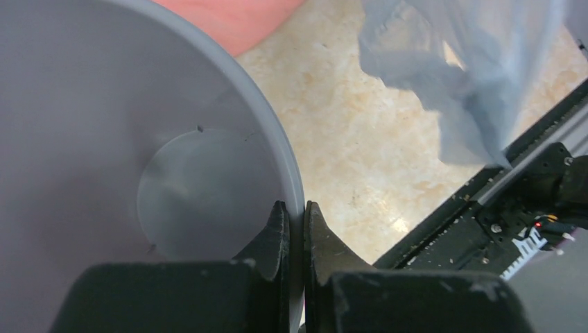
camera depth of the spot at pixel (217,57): 0.113 metres
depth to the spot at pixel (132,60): 0.165 metres
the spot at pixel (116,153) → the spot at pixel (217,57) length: 0.134 metres
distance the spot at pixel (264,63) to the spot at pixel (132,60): 0.283 metres
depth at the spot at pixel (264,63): 0.430 metres
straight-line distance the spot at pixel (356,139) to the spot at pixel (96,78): 0.342 metres
